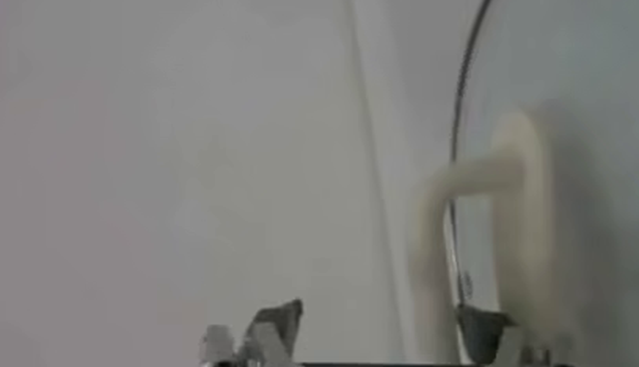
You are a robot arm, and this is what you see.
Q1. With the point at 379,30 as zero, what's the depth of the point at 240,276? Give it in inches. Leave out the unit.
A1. 3.8

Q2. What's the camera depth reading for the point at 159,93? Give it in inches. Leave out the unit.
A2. 23.7

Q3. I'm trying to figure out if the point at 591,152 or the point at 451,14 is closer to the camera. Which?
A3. point at 591,152

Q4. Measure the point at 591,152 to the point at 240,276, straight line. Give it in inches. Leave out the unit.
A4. 17.5

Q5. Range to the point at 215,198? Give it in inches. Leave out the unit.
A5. 23.1

